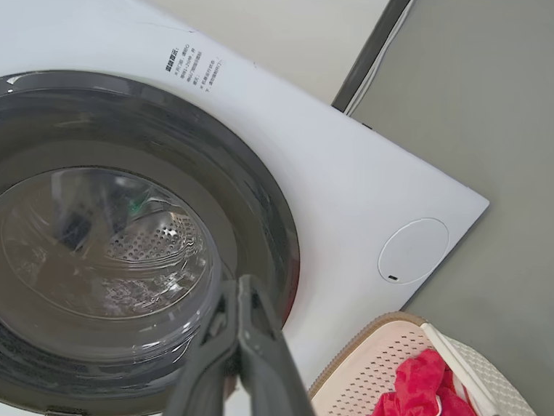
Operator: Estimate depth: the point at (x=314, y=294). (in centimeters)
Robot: 51.7 centimetres
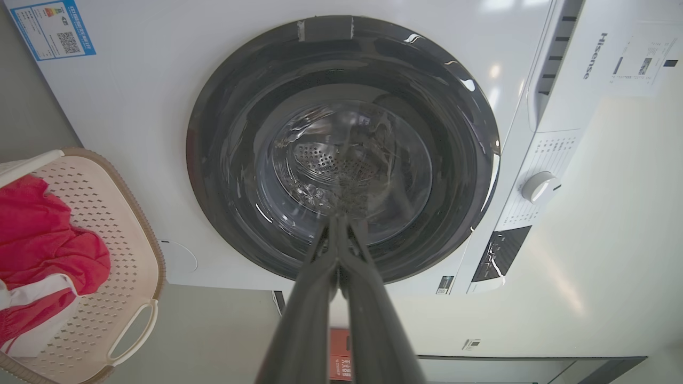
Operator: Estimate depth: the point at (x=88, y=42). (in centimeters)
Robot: 36.0 centimetres
